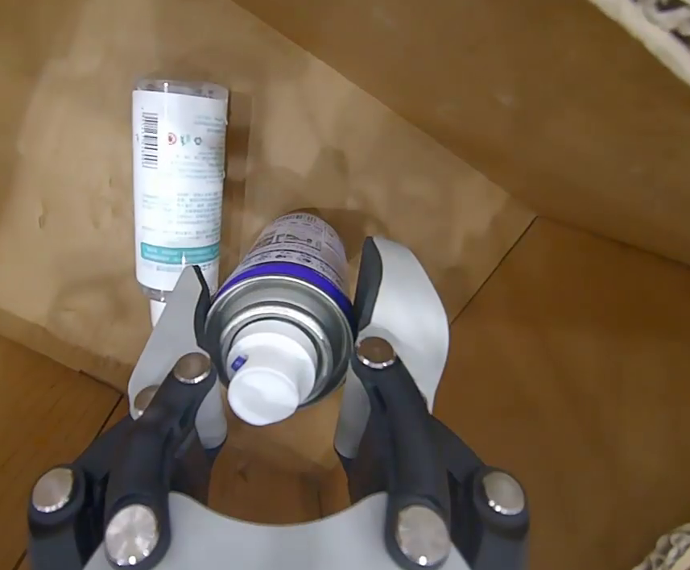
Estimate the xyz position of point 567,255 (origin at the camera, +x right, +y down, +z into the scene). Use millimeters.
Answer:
(108, -14, 200)

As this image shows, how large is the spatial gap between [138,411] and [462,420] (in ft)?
0.575

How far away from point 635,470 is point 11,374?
0.278 metres

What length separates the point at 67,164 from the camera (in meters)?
0.178

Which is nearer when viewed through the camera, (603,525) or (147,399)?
(147,399)

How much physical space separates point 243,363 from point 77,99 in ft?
0.556

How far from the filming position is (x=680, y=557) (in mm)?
106

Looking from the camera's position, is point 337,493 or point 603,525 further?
point 337,493

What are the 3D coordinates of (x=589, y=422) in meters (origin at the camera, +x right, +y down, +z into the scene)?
(0.090, 0.051, 0.157)

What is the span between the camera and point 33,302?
202 millimetres

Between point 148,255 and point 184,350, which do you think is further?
point 148,255

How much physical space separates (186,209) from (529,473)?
6.99 inches

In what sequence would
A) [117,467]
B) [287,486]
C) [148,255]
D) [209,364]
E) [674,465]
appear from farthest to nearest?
[287,486], [148,255], [674,465], [209,364], [117,467]

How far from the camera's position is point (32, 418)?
7.21 inches

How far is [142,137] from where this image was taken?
14.7cm

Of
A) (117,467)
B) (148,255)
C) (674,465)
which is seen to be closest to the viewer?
(117,467)

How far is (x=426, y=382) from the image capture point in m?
0.098

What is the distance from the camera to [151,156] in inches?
5.84

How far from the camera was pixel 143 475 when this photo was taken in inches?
2.59

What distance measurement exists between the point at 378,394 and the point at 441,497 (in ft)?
0.074

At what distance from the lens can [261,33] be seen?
167 mm

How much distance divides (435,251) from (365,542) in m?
0.173

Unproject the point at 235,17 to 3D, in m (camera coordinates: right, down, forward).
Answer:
(-0.050, -0.123, 0.163)
